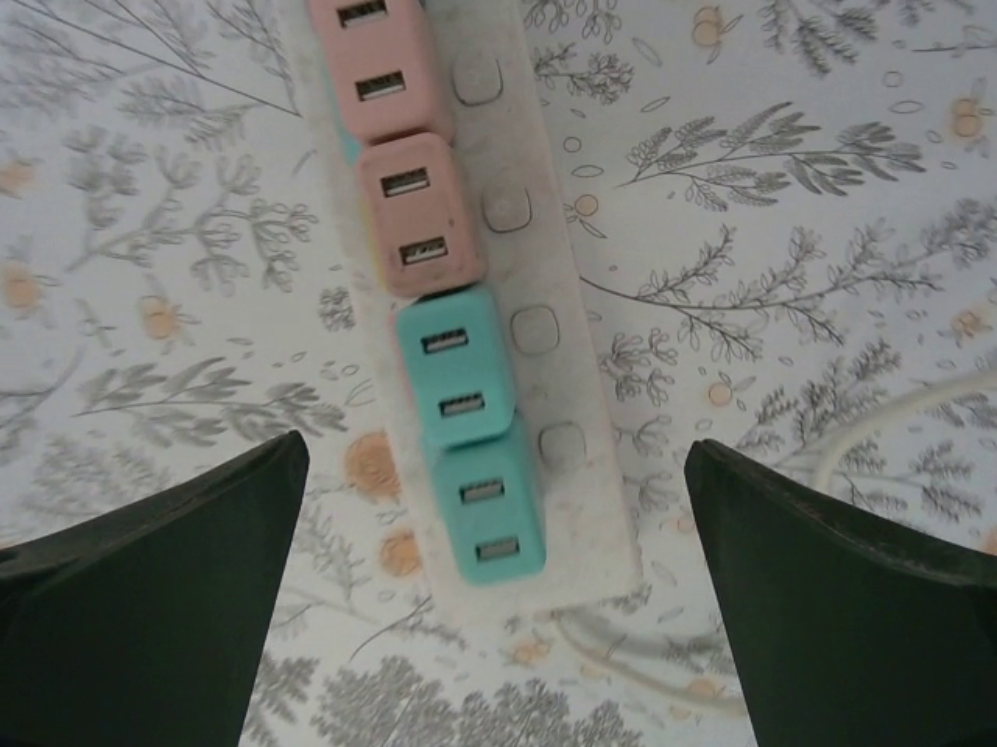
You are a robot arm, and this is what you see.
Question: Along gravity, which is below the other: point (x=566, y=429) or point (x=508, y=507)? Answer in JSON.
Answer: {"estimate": "point (x=566, y=429)"}

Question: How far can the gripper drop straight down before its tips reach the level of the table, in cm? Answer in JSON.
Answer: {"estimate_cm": 9.4}

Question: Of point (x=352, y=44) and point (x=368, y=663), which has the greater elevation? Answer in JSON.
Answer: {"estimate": "point (x=352, y=44)"}

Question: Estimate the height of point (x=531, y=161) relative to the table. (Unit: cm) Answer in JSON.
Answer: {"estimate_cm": 3.0}

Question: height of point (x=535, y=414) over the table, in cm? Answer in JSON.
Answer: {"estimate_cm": 3.0}

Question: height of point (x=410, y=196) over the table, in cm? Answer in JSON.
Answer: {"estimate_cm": 7.6}

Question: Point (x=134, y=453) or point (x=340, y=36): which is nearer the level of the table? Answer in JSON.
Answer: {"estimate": "point (x=134, y=453)"}

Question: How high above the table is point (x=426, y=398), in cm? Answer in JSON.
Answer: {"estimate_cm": 7.5}

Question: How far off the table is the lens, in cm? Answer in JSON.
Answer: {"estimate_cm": 23.9}

